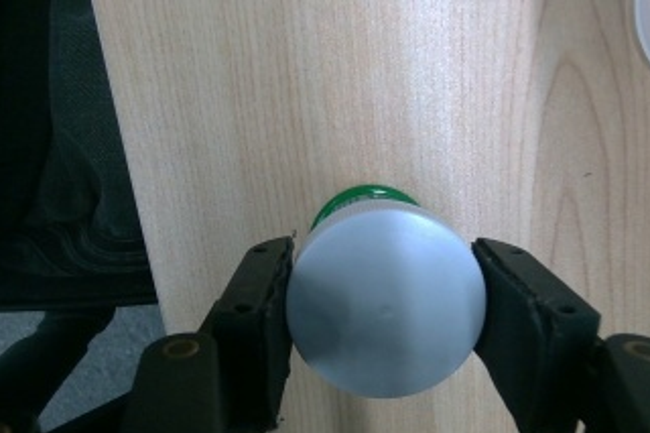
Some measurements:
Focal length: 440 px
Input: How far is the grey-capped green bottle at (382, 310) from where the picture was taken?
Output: around 82 mm
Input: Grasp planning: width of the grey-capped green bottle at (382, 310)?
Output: around 38 mm
